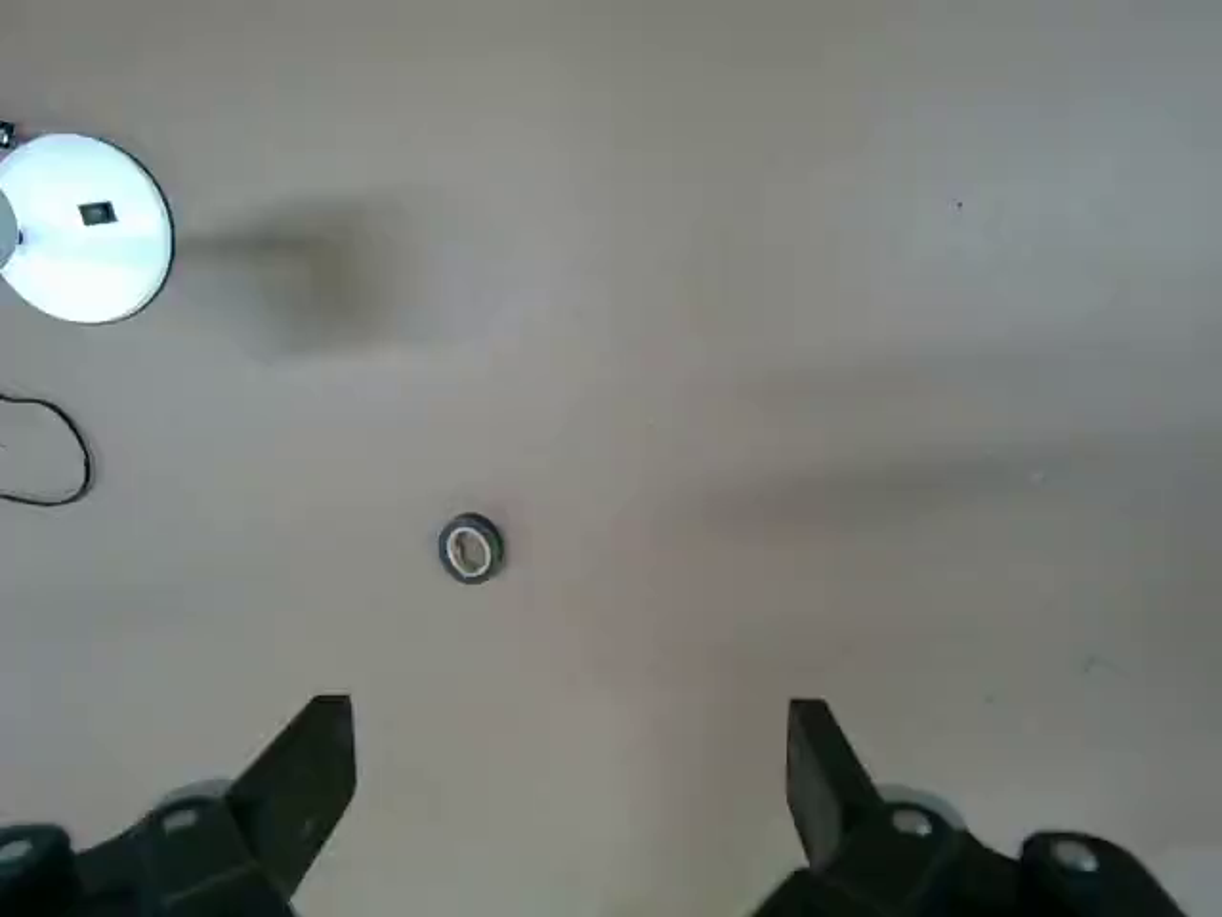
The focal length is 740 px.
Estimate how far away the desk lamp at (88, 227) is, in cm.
55.0
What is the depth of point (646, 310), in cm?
57.2
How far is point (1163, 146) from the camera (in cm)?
54.0
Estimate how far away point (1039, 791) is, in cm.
63.8
